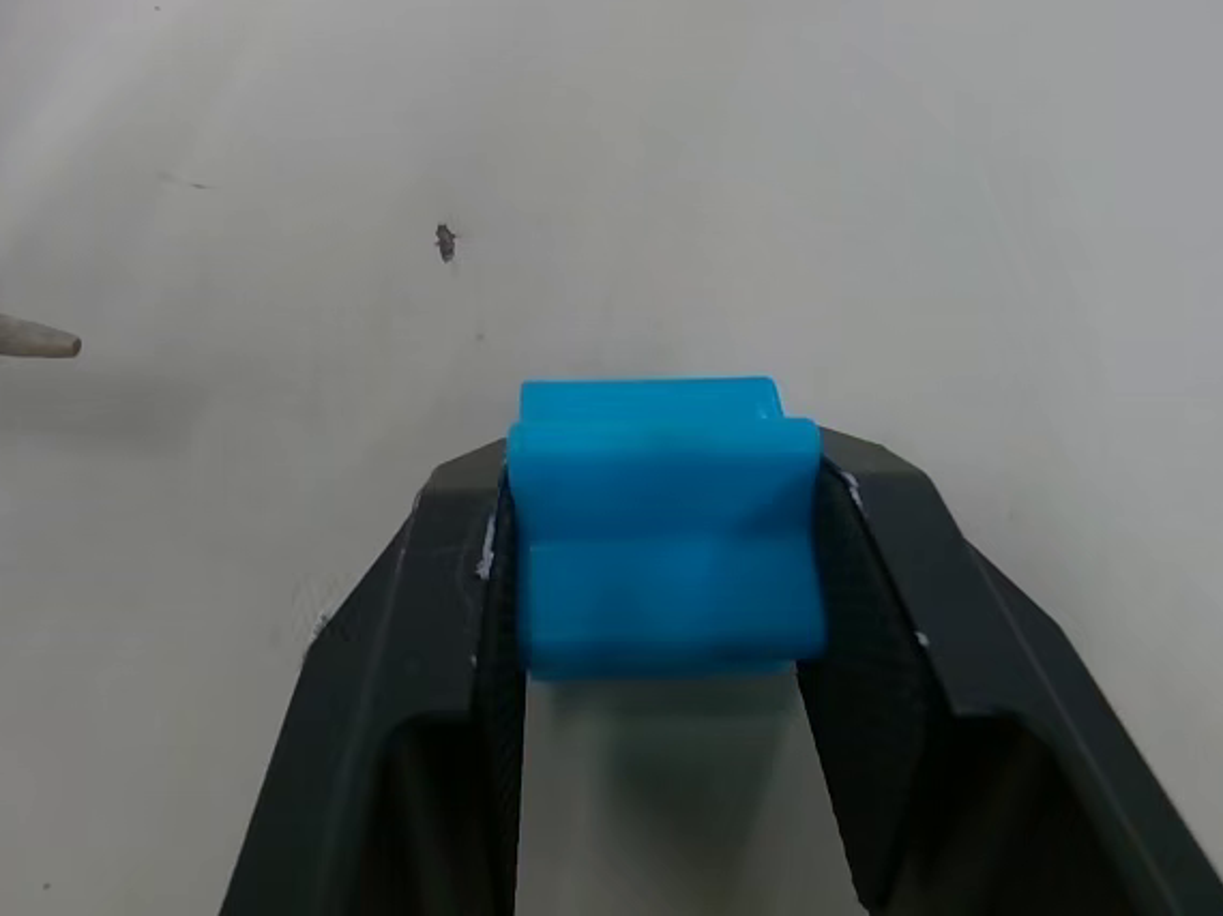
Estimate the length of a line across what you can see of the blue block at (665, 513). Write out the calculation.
Real span ≈ 3.1 cm
Endpoints: (662, 381), (669, 674)
Span in the image = √((669 − 662)² + (674 − 381)²) = 293 px
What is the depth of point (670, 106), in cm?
14.7
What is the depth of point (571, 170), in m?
0.141
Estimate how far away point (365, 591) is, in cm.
6.7
